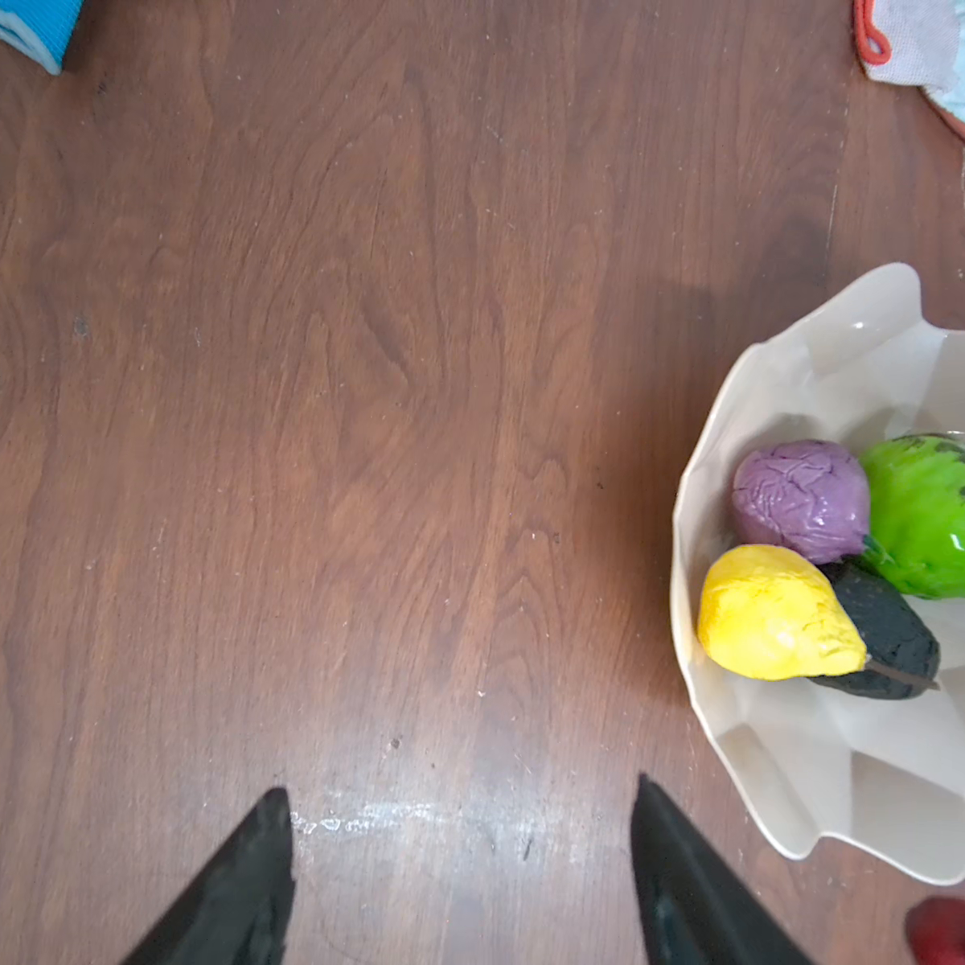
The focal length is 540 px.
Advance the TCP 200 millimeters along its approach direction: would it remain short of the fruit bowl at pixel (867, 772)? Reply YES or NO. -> NO
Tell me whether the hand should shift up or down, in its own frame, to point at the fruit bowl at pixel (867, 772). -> down
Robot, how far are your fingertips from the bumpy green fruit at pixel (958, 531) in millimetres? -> 257
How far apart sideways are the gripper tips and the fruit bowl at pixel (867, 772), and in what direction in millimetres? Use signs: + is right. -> +197
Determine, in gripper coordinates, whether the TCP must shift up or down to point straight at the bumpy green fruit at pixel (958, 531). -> down
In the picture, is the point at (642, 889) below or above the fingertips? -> below
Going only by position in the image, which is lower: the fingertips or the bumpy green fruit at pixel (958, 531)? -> the fingertips
